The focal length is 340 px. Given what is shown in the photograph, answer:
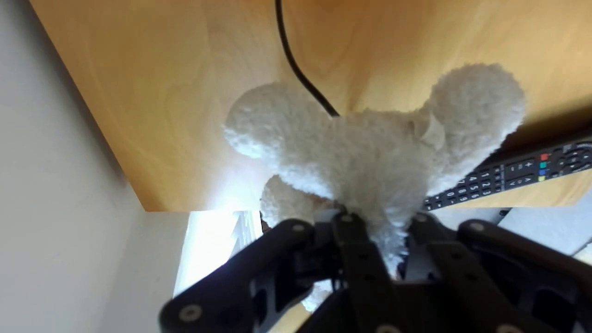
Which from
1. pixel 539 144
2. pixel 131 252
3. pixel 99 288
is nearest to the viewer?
pixel 539 144

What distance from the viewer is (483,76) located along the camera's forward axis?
5.52 inches

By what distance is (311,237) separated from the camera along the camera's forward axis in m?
0.117

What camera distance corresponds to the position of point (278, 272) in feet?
0.345

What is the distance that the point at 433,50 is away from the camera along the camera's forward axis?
24.0 cm

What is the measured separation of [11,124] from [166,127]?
0.330 ft

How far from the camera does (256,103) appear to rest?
0.466 feet

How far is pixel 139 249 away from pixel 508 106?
0.385 m

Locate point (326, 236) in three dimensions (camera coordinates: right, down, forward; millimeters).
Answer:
(10, 25, 124)

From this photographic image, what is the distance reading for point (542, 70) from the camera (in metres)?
0.254

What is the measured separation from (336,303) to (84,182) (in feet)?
0.967

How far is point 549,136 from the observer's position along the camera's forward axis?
0.297 metres

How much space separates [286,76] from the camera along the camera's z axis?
0.252 meters

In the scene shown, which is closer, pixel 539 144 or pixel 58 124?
pixel 58 124

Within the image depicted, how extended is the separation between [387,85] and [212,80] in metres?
0.133

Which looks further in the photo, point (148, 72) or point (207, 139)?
point (207, 139)

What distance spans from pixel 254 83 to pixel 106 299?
26.3cm

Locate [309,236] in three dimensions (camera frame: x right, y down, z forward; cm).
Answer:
(0.4, 2.3, 11.6)

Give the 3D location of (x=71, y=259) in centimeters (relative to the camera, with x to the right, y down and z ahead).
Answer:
(-19.4, 7.9, 29.1)

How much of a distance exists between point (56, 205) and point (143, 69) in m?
0.133

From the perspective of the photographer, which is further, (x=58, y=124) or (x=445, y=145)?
(x=58, y=124)

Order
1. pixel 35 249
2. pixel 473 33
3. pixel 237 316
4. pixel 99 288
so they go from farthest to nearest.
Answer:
pixel 99 288 > pixel 35 249 > pixel 473 33 > pixel 237 316

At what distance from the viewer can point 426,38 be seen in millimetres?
233
